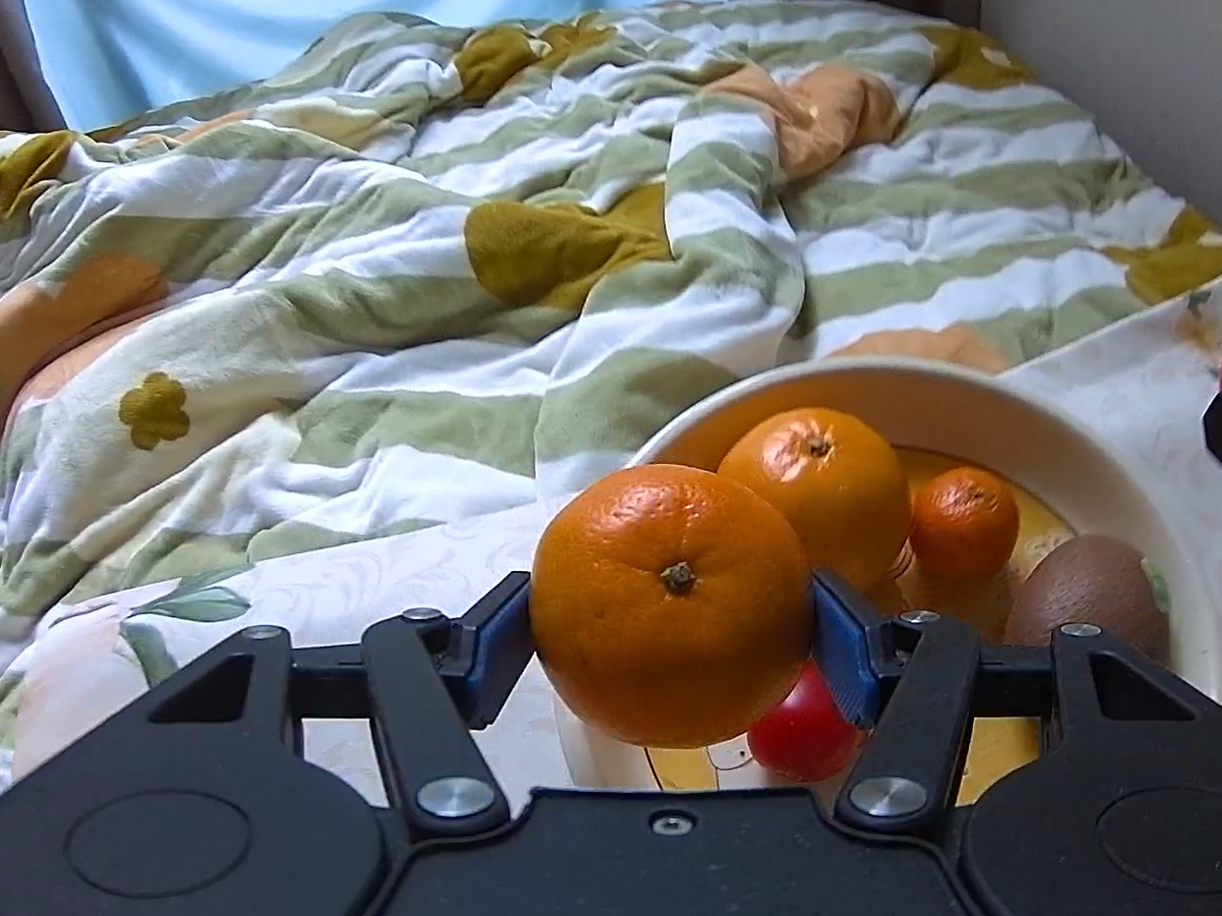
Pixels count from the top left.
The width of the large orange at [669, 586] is 49 millimetres.
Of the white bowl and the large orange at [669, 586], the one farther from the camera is the white bowl.
